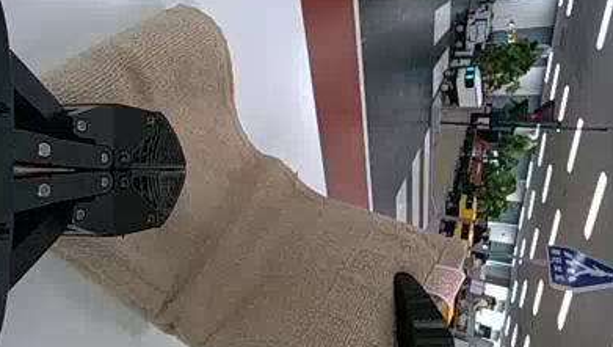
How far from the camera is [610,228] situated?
490.8cm

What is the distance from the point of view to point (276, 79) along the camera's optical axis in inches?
15.23

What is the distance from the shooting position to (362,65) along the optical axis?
3.070 m

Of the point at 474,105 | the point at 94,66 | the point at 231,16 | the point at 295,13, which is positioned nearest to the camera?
the point at 94,66

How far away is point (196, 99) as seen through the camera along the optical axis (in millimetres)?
258

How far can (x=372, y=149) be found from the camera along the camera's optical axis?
3601mm

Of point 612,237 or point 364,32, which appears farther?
point 612,237

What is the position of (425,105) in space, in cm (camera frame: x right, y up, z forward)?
(200.0, 113.7, 573.9)

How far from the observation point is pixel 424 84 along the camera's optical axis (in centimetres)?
548.8

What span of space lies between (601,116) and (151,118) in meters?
7.662

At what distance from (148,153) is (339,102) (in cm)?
263.9

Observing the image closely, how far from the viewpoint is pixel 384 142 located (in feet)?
12.908

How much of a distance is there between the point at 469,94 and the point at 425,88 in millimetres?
1326

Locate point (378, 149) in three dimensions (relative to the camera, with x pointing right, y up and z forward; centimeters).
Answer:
(79.5, 26.1, 377.8)

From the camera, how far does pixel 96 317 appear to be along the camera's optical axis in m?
0.237

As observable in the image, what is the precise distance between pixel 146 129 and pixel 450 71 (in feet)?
26.790

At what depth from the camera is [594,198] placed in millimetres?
5588

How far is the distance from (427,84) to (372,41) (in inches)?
113.93

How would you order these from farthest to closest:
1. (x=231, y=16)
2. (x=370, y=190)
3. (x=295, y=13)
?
(x=370, y=190) → (x=295, y=13) → (x=231, y=16)

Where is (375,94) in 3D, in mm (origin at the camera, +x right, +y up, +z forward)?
(700, 800, 3467)

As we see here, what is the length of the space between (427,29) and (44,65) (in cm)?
592.9

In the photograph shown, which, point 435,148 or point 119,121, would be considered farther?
point 435,148

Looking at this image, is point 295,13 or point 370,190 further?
point 370,190
